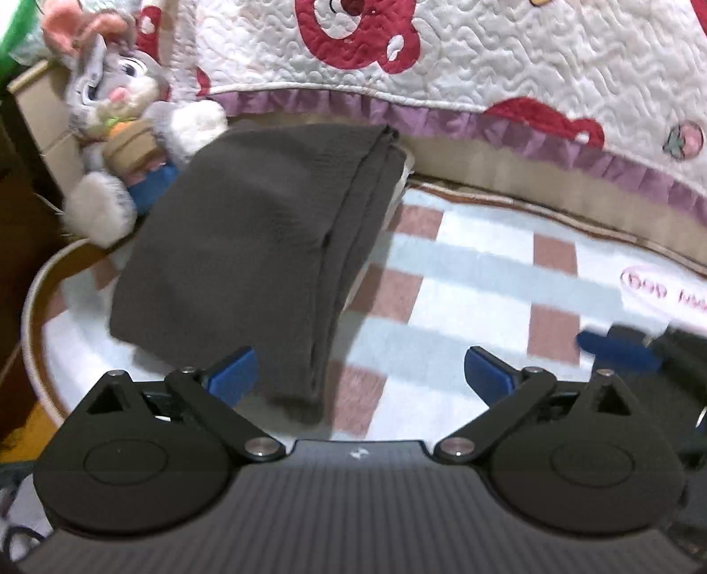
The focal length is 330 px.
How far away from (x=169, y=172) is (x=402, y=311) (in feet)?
1.492

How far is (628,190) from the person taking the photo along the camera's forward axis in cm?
35.6

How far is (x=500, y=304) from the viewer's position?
0.358 metres

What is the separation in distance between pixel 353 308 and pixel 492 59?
14.39 inches

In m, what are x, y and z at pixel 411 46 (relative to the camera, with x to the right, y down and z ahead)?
(0.074, -0.305, 0.338)

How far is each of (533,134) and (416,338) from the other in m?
0.312

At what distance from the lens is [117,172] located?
1.269 feet

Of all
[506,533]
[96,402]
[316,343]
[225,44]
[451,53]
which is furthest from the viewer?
[225,44]

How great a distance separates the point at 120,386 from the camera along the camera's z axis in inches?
2.95

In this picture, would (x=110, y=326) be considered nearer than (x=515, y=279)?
Yes

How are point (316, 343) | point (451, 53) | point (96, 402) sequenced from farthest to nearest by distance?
point (451, 53) → point (316, 343) → point (96, 402)

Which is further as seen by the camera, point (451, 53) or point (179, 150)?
point (179, 150)

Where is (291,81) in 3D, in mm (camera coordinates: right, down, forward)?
(-105, -340, 472)

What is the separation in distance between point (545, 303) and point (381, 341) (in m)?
0.204

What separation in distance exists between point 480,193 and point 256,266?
0.381m

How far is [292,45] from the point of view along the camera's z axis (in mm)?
420

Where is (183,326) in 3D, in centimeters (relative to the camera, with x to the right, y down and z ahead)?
(-14.1, 3.4, 25.0)

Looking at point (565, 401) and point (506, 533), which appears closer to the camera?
point (506, 533)

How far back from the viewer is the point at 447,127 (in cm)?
42.3

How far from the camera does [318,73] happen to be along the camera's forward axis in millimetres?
443

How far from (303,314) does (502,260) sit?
11.28 inches

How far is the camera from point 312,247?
0.257 meters

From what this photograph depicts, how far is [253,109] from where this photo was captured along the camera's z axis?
50.6 cm
